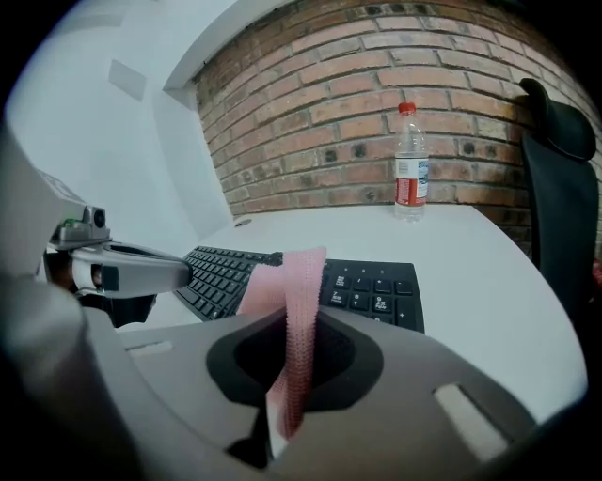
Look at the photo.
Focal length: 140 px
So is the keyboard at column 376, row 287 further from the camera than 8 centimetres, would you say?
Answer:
yes
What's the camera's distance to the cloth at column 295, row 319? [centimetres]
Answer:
7.8 centimetres or so.
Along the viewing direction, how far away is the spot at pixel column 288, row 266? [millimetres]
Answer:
I'd say 94 millimetres.
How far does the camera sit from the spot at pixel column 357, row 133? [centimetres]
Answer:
Roughly 29.7 centimetres from the viewpoint.
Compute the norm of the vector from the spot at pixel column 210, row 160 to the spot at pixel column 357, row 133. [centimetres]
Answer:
About 60.9 centimetres, straight-line.
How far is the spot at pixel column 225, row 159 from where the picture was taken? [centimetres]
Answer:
I'd say 50.4 centimetres.
